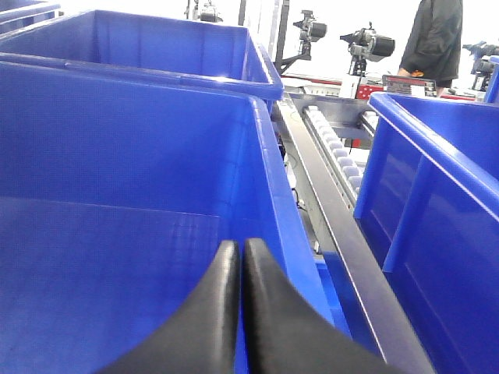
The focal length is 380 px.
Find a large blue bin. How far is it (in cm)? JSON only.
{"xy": [167, 51], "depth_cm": 86.0}
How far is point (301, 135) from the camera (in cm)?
70.2
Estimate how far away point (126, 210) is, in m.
0.46
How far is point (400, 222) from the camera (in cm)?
39.2
